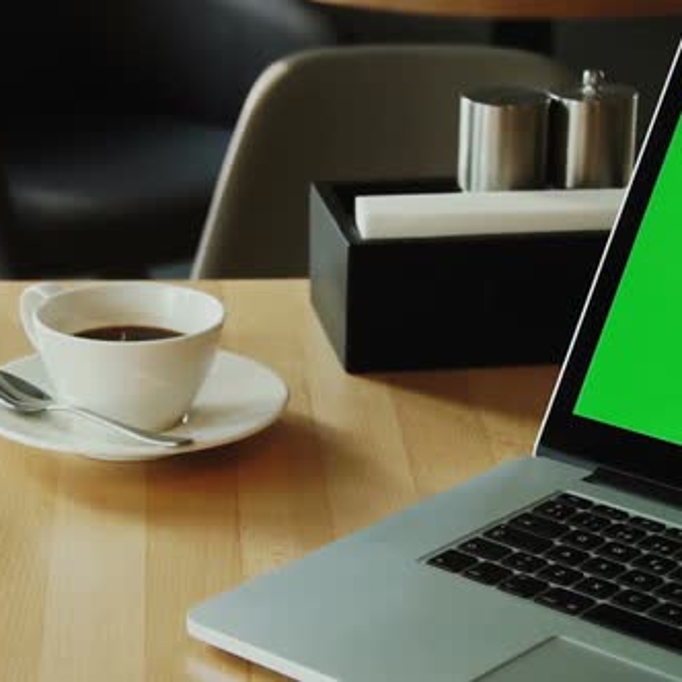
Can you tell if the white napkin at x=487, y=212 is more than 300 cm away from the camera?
no
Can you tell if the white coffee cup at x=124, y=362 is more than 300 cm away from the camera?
no
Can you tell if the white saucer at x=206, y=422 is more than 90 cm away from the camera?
yes
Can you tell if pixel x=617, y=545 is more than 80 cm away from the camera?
yes
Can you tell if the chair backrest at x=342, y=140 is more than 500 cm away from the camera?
no
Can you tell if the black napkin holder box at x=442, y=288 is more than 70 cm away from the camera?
yes
